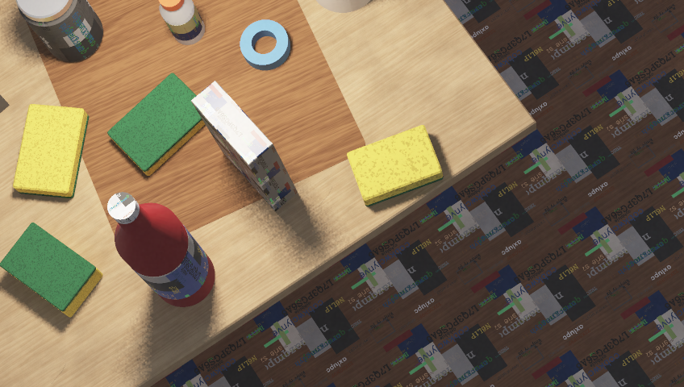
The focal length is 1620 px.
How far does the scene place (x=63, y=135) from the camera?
2023 mm

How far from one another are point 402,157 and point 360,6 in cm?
22.0

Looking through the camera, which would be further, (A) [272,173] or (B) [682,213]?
(B) [682,213]

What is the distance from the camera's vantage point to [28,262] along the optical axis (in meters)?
1.967

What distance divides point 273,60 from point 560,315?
0.984 m

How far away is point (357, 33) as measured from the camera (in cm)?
204.3

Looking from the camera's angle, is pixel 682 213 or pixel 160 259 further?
pixel 682 213

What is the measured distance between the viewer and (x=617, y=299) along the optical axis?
9.193ft

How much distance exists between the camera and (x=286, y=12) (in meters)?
2.063

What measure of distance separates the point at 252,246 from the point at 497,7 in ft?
3.809

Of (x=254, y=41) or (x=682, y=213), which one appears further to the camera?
(x=682, y=213)

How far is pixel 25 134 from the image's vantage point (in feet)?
6.662

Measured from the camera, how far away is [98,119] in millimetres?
2052

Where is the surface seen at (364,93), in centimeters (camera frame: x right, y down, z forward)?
(2.9, -12.5, 201.8)

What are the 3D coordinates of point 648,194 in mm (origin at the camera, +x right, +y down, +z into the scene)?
(539, 2, 2850)

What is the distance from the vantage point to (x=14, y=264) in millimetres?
1968

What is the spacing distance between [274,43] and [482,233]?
918 mm

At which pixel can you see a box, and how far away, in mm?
(244, 145), 1818 mm
